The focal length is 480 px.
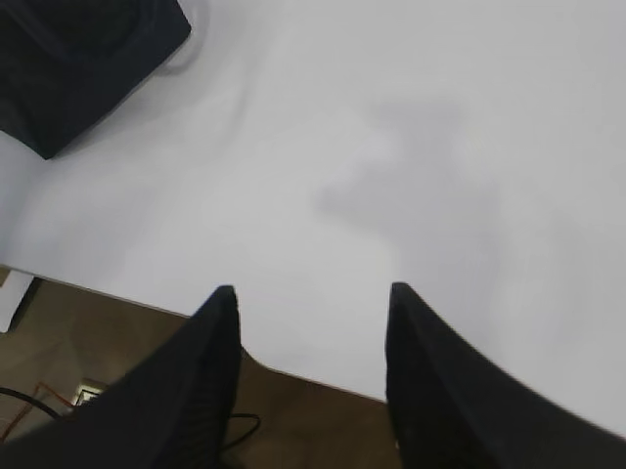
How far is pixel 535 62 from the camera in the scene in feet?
1.91

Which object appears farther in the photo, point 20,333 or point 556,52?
point 20,333

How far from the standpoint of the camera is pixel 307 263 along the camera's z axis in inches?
18.44

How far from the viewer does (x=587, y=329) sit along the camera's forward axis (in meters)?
0.44

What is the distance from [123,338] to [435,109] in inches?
37.67

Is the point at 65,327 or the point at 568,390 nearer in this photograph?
the point at 568,390

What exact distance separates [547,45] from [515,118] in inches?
4.91

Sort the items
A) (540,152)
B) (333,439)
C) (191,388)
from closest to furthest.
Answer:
1. (191,388)
2. (540,152)
3. (333,439)

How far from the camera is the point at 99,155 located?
1.713 feet

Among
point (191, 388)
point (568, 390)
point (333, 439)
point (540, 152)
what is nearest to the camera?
point (191, 388)

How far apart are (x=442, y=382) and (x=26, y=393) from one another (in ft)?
4.27

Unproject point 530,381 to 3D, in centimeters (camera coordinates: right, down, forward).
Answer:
(18.8, 14.4, 42.3)

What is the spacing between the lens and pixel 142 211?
0.49 metres

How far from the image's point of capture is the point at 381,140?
533 millimetres

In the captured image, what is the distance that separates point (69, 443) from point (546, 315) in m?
0.46

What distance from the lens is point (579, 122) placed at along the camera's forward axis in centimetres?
54.4

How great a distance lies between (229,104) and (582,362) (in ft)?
1.45

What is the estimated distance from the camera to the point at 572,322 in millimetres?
445

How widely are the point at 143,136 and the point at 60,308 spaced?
856 millimetres

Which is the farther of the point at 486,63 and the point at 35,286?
the point at 35,286

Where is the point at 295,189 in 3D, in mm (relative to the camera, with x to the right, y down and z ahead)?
(-21, -29, 505)

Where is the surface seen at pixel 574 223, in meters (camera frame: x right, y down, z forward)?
(0.262, 0.007, 0.490)

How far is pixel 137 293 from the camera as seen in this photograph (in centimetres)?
45.5
